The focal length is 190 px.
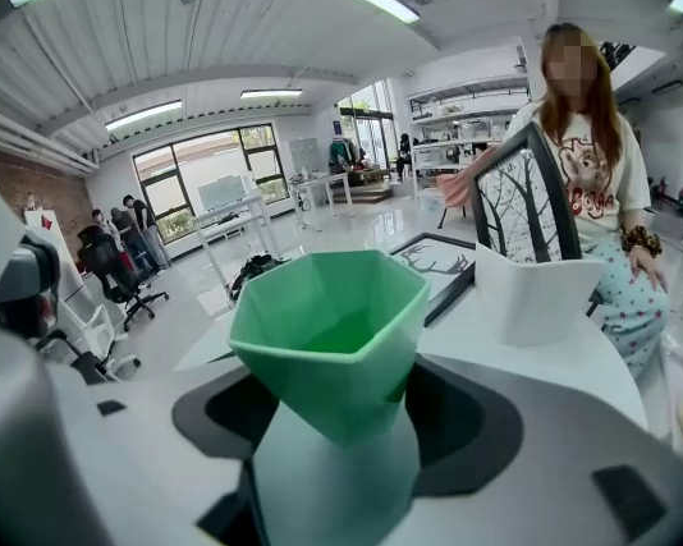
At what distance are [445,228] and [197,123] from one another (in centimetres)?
505.5

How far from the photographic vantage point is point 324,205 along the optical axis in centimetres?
436.3

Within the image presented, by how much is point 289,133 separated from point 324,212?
8.021 feet

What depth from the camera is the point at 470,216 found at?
219.5cm

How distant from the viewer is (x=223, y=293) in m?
1.970

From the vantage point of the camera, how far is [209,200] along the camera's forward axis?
1.565 metres

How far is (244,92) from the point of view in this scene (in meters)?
2.090

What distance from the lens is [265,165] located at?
4.187 metres

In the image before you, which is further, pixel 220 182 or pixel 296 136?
pixel 296 136

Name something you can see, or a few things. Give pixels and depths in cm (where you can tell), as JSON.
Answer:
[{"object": "cup", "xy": [329, 329], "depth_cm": 10.8}, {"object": "person", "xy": [599, 196]}, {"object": "white box", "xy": [545, 298]}]

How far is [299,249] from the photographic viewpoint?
2418mm

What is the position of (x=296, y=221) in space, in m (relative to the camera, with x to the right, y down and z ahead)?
(-0.916, -1.027, 3.741)

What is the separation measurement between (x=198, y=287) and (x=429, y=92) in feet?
14.241

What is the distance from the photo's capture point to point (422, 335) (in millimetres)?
182

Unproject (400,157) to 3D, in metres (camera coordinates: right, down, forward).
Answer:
(1.495, -2.845, 4.222)

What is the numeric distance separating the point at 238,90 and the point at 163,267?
12.633 feet

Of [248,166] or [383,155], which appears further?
[383,155]
